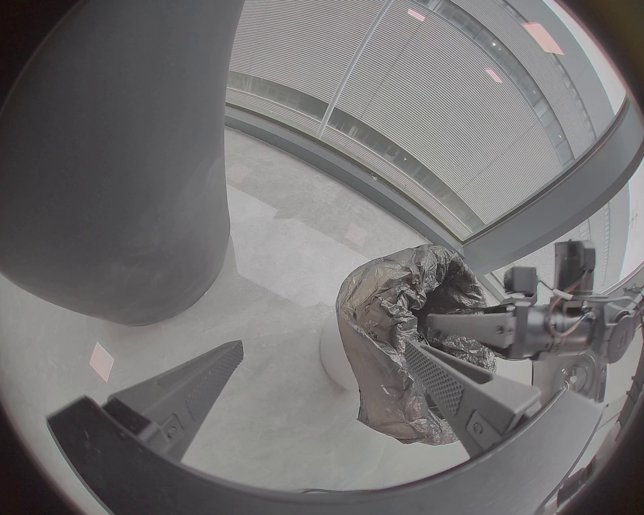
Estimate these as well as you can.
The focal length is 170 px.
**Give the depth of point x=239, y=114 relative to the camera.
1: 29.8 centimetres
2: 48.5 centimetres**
2

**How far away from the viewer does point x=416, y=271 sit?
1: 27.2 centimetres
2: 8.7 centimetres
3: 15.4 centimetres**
3

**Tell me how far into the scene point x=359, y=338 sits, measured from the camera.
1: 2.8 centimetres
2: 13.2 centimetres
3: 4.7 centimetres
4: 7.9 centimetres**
2

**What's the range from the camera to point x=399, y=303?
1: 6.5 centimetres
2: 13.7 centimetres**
2

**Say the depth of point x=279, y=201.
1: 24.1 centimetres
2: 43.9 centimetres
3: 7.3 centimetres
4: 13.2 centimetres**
2

